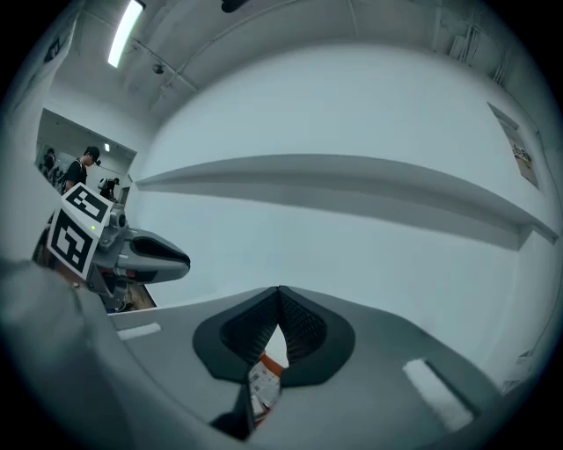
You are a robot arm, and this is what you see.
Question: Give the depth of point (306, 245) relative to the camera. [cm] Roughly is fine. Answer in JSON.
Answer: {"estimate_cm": 55}

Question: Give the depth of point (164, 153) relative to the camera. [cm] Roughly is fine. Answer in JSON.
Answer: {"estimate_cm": 113}

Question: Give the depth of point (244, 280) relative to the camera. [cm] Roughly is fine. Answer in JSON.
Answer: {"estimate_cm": 64}

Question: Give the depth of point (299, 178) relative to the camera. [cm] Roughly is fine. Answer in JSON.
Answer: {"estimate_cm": 61}

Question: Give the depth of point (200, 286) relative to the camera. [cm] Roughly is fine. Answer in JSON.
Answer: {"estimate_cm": 77}

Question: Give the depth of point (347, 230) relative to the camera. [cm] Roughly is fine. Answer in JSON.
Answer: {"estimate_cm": 50}

